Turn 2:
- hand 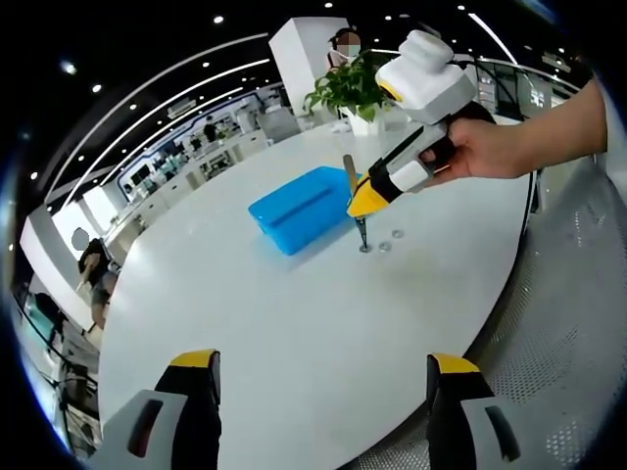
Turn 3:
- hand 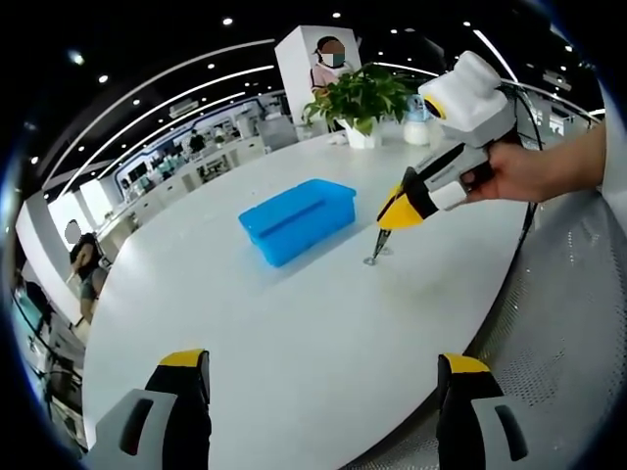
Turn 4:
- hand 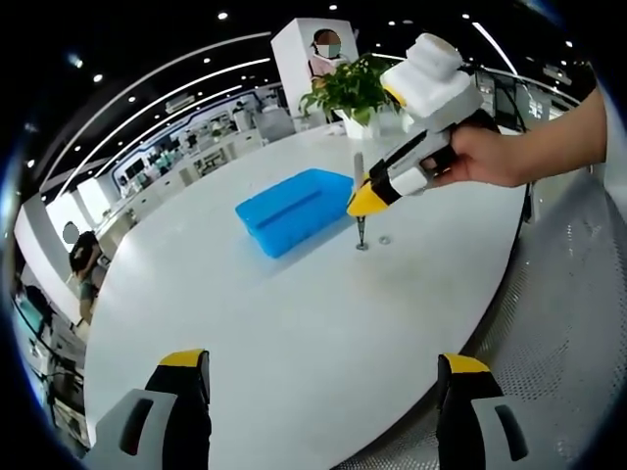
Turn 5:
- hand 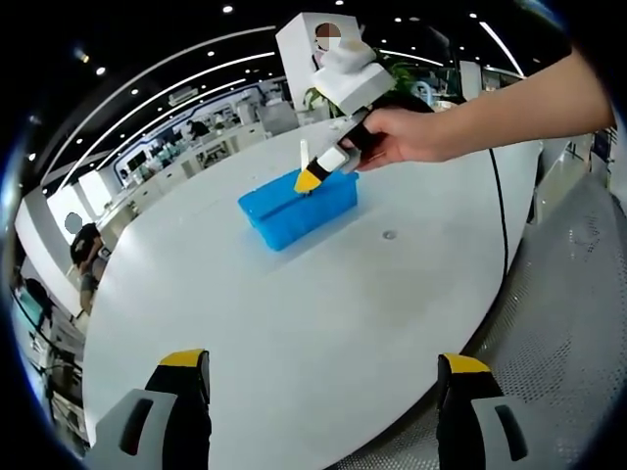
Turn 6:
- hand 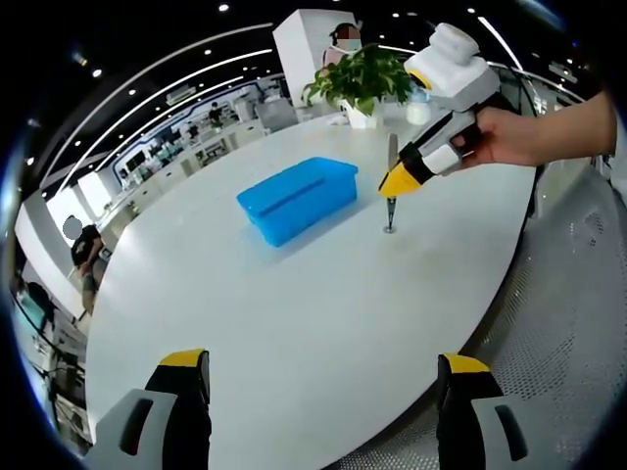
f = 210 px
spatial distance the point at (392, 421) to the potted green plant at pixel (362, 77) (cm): 75.2
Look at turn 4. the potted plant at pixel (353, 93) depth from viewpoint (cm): 51.8
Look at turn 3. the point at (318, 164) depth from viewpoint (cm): 63.3
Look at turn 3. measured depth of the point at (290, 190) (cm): 36.9
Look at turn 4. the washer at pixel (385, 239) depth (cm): 26.9
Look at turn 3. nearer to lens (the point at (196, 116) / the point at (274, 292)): point at (274, 292)
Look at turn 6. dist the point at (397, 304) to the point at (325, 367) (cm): 9.0
